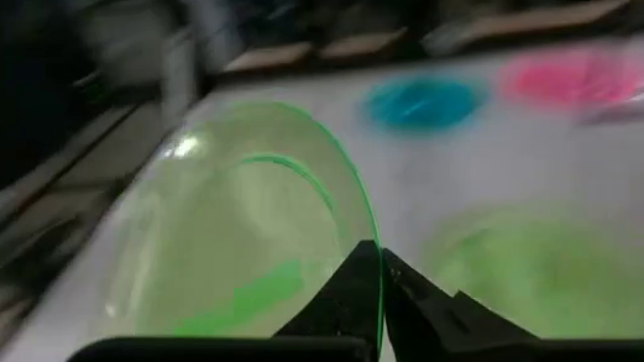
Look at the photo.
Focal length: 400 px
**Question:** Is the spot at column 111, row 192 nearer the camera than the spot at column 545, row 330, or is it the reverse?
**Answer:** The spot at column 545, row 330

**Question:** Relative to the camera, is the spot at column 637, row 313 farther off than the spot at column 605, row 129?
**Answer:** No

**Question:** Estimate the camera's range to the spot at column 263, row 163.
**Answer:** 16.1 cm

**Question:** What's the 3D distance the spot at column 282, row 19 to the spot at column 263, row 163?
**Answer:** 53.4 cm

**Question:** 25 cm — is the spot at column 240, row 227 closer than that to the camera?
**Answer:** Yes

